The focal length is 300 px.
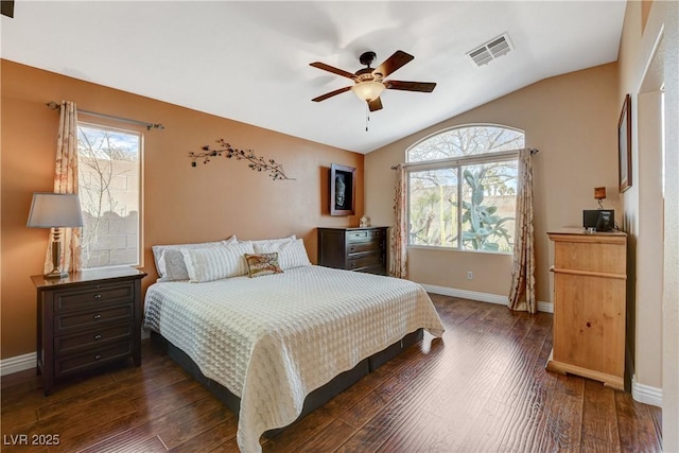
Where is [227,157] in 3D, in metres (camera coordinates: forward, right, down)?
(3.86, -1.42, -0.88)

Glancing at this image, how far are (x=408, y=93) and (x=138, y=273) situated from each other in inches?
141

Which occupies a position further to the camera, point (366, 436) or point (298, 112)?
point (298, 112)

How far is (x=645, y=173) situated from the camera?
2.10 metres

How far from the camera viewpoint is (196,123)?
356 centimetres

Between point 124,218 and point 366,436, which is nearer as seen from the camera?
point 366,436

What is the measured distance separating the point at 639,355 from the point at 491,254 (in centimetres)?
250

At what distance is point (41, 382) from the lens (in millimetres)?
2316

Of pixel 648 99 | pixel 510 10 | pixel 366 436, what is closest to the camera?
pixel 366 436

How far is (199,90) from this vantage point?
10.5 feet

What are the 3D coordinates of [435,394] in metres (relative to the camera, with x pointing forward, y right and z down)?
(2.22, 0.70, 1.22)

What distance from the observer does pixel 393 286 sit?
2900mm

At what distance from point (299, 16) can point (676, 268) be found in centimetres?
268

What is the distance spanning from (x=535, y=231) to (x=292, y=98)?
3691 mm

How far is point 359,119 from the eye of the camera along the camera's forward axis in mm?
4418

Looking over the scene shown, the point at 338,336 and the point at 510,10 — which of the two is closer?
the point at 338,336

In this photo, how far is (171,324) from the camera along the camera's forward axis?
8.40ft

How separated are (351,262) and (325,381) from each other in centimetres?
288

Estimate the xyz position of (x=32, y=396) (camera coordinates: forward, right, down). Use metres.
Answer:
(2.17, -2.19, 1.21)

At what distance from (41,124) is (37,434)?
2.37 m

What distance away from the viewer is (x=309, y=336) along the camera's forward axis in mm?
1974

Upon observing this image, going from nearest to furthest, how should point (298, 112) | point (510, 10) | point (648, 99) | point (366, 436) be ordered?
point (366, 436) → point (648, 99) → point (510, 10) → point (298, 112)

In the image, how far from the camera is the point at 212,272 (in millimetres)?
3098
